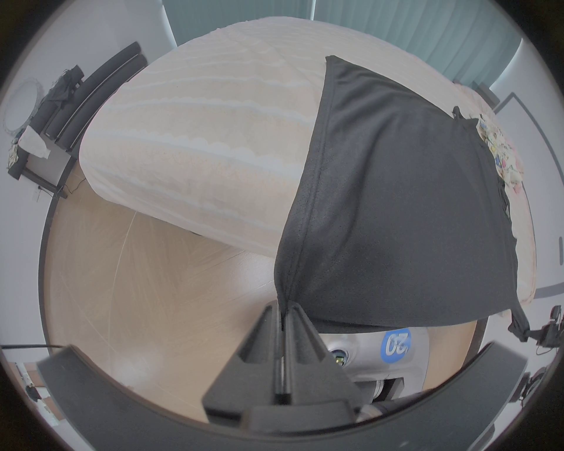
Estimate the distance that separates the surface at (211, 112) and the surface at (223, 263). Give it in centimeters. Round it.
Just about 49 cm.
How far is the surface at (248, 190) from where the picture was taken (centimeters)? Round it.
That's 15 cm.
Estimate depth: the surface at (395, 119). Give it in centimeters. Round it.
15 cm.
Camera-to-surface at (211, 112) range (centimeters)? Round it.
Roughly 16 cm.
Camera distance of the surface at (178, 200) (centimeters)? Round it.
19 cm, roughly.
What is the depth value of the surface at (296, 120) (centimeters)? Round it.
Roughly 16 cm.
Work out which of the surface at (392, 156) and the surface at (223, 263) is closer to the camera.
Should be the surface at (392, 156).
